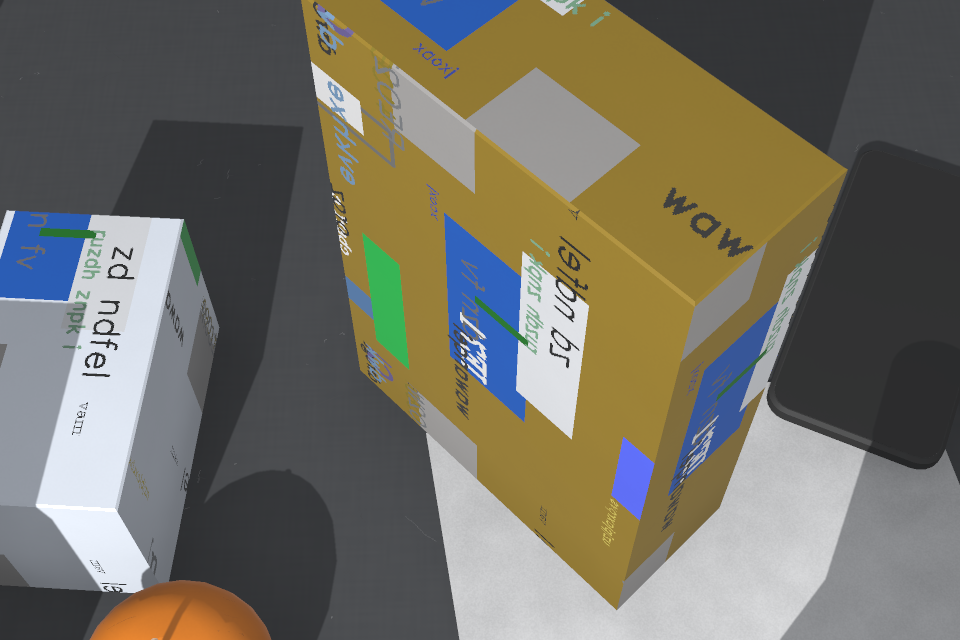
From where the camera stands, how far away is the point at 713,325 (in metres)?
0.331

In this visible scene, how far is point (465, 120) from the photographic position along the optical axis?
0.338 meters

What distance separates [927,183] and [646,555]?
238 millimetres

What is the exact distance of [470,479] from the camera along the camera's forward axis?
51.7 cm

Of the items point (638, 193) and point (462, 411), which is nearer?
point (638, 193)

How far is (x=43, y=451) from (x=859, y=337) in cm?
32.5

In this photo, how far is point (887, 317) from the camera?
54.7 cm

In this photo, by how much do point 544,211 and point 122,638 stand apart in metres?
0.208

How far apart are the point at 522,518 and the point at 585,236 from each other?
0.663 feet

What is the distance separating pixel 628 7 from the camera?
658 mm

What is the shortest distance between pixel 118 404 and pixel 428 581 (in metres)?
0.136

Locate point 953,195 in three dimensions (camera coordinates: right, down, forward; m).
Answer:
(0.212, -0.056, 0.582)

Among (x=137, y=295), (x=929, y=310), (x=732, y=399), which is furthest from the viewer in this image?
(x=929, y=310)

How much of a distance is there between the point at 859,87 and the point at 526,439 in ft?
0.958

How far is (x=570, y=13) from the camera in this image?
359mm

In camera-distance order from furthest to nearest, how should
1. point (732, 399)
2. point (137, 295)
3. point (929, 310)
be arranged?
point (929, 310), point (137, 295), point (732, 399)

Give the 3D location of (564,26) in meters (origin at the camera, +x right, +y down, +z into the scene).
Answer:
(0.023, -0.081, 0.356)

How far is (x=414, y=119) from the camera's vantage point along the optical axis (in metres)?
0.358

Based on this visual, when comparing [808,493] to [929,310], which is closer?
[808,493]

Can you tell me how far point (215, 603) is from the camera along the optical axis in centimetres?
43.6

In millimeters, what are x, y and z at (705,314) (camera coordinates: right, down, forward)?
(55, -1, 319)

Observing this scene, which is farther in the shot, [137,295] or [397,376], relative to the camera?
[397,376]

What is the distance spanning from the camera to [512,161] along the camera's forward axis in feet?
1.088
